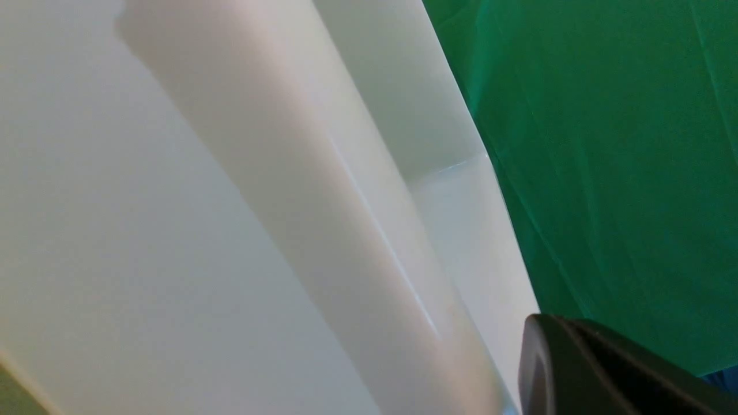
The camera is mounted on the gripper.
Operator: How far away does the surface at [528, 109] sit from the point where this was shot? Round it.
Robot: 23 in
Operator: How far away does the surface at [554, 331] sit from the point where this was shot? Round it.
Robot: 4 in
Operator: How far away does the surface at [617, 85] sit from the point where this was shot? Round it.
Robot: 22 in
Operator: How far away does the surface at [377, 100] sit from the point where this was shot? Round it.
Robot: 21 in
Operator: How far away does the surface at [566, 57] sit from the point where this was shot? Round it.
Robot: 22 in
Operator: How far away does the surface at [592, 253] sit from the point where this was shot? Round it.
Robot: 26 in
